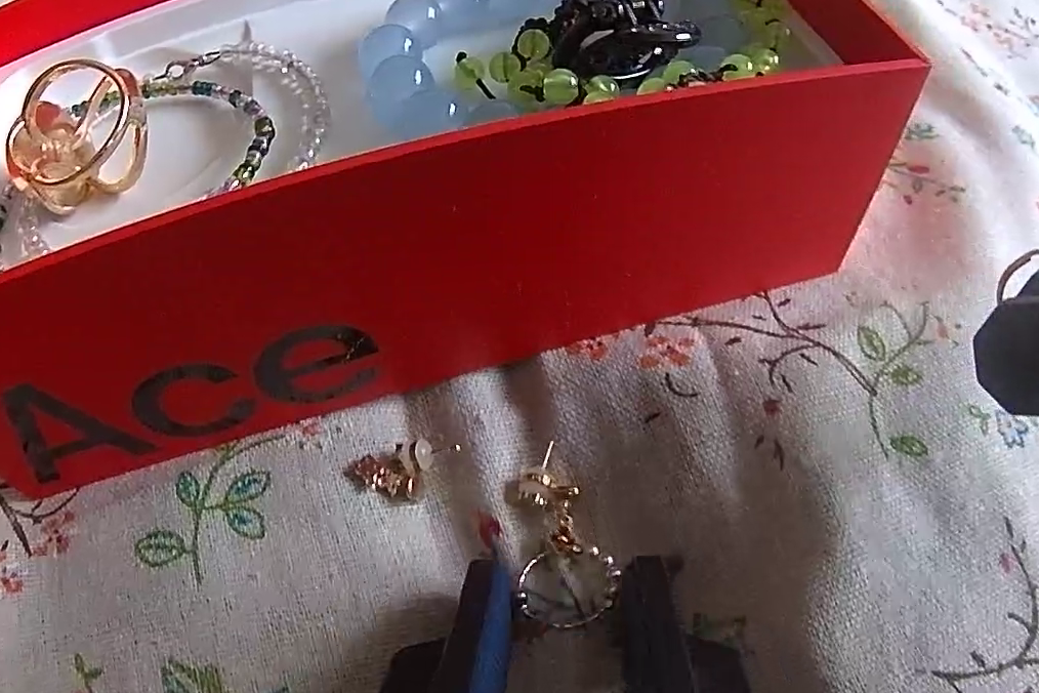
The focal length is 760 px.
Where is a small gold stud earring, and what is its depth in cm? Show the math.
Pixel: (395, 474)
Opposite edges: (363, 489), (432, 462)
Span in the image = sqrt((432 - 363)^2 + (489 - 462)^2) = 74 px
Real span ≈ 1.3 cm
Depth = focal length * real span / span in the image = 760 * 1.3 / 74 = 13.4 cm
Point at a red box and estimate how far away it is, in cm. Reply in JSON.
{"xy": [410, 261], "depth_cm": 10.8}
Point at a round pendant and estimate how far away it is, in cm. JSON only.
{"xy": [562, 559], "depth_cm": 12.3}
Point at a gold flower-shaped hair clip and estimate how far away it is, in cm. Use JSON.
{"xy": [79, 136], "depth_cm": 12.1}
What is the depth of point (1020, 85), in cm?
21.6
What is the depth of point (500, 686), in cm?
9.6
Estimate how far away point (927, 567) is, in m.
0.117
